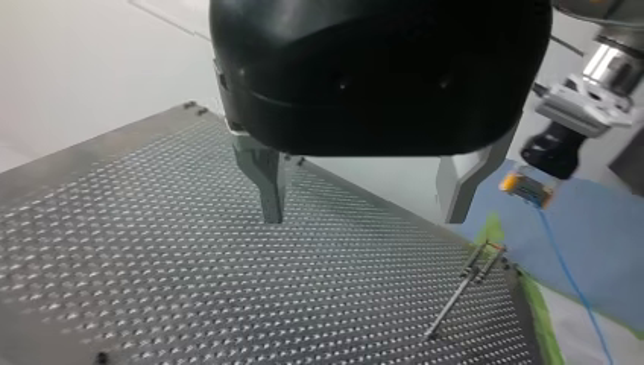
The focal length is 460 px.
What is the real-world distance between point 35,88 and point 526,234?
5.484 feet

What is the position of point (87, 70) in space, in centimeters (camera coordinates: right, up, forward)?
(-80.5, 42.3, 155.5)

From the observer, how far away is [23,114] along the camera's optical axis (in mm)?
1665

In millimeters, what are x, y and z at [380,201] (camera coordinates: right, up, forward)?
(116, -10, 1008)

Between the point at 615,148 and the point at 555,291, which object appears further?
the point at 615,148

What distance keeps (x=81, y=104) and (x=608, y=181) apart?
1.806 m

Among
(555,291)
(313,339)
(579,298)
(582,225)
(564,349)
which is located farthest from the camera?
(582,225)

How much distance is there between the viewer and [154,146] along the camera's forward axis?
781mm

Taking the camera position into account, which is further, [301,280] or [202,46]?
[202,46]

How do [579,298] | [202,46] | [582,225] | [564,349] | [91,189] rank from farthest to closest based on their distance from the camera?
[202,46] > [582,225] > [579,298] > [564,349] > [91,189]

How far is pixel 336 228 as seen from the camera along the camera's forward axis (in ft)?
2.666

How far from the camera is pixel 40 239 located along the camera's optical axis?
502mm

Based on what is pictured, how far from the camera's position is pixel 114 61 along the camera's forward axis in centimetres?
152.2

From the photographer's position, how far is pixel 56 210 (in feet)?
1.809

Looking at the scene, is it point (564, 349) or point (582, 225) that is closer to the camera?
point (564, 349)

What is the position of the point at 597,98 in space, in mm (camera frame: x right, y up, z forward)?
(305, 111, 522)

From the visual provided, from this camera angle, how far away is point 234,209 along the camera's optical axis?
0.725 meters

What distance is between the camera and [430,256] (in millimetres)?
882

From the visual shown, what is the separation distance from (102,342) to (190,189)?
325mm

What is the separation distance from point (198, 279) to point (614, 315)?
1013 millimetres

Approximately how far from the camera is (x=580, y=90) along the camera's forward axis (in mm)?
522

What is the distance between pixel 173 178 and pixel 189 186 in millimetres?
26

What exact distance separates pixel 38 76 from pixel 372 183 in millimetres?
1210
